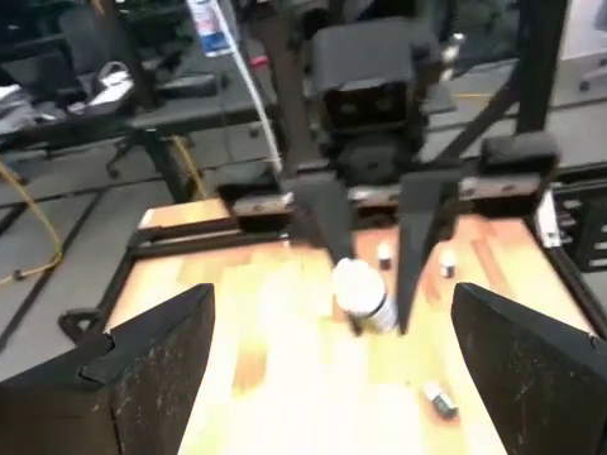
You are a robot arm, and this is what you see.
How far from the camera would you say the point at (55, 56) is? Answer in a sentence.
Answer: I'd say 2.17m.
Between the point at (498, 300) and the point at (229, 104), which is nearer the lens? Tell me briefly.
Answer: Looks like the point at (498, 300).
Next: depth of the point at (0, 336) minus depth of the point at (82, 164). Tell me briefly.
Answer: Estimated -1.61m.
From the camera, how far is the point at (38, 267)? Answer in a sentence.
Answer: The depth is 2.46m.
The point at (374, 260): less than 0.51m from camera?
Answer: nope
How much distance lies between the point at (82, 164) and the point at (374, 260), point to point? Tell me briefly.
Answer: 3.66m
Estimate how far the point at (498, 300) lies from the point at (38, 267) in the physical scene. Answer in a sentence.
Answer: The distance is about 2.90m.
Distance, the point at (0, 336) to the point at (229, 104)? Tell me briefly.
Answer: 1.87m or so.
